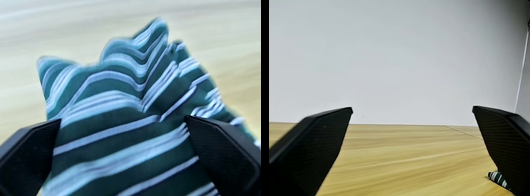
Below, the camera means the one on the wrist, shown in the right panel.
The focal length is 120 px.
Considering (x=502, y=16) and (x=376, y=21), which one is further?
(x=502, y=16)

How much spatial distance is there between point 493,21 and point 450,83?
71.9 cm

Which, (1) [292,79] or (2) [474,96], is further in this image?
(2) [474,96]

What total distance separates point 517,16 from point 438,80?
1.182 meters

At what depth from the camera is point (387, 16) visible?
750 mm

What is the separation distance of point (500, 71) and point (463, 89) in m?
0.512

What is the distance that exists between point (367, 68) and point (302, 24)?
0.364 meters

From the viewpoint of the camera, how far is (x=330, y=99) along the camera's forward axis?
2.265 feet

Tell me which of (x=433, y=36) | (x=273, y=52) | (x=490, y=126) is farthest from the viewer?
(x=433, y=36)

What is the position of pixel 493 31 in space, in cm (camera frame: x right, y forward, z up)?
(83.3, 112.6, 66.7)

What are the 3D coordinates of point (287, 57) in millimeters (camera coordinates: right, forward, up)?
(-561, 592, 227)

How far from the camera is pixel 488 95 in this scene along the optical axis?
1222mm

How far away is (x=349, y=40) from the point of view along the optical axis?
2.254 ft

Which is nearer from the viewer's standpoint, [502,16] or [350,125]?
[350,125]

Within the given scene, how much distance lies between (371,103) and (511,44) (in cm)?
150.8

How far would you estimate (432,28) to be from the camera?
0.882m

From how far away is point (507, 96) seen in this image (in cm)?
134.0

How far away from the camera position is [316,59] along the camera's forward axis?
640 millimetres

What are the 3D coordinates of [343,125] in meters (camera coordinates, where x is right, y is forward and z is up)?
(-0.039, 0.081, -0.014)

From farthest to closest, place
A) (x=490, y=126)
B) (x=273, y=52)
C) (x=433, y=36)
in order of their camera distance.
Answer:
(x=433, y=36) → (x=273, y=52) → (x=490, y=126)

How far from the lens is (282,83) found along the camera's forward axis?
1.963 feet

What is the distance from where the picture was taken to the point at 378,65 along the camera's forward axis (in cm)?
76.6

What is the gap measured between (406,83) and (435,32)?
432 mm
